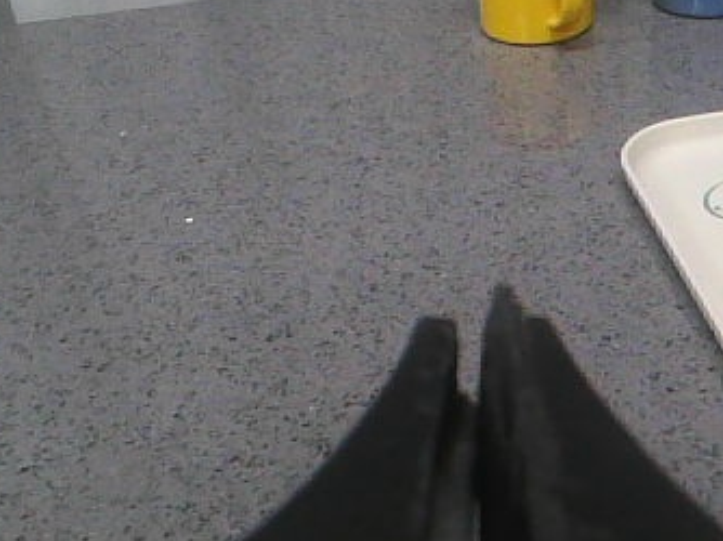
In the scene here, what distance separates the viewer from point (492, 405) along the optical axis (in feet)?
0.368

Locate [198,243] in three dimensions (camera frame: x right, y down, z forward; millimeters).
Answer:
(-68, -12, 461)

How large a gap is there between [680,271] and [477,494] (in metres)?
0.296

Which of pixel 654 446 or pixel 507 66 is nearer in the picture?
pixel 654 446

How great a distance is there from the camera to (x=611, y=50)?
1.862 feet

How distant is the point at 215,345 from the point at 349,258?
0.216 ft

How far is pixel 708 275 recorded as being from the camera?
0.390 metres

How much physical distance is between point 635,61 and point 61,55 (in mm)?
345

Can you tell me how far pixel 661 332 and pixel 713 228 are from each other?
0.221 feet

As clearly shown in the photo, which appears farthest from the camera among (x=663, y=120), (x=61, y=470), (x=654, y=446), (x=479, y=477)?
(x=663, y=120)

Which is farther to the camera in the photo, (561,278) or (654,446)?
(561,278)

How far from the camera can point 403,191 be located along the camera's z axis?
47.3 centimetres

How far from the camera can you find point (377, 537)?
77mm

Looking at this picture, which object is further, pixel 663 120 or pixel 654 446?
pixel 663 120

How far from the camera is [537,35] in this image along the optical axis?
0.583m

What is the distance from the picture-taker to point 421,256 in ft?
1.408

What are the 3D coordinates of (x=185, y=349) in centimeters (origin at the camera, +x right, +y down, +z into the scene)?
(-6.3, 2.8, 40.2)

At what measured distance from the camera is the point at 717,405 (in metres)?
0.337

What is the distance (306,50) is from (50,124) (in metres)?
0.145

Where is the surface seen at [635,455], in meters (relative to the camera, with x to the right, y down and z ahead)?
(0.023, 0.015, 0.088)

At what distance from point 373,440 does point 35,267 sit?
393 mm

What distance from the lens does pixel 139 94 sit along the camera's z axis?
1.968 ft

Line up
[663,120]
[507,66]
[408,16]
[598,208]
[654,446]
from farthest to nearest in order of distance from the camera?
[408,16] > [507,66] > [663,120] > [598,208] > [654,446]
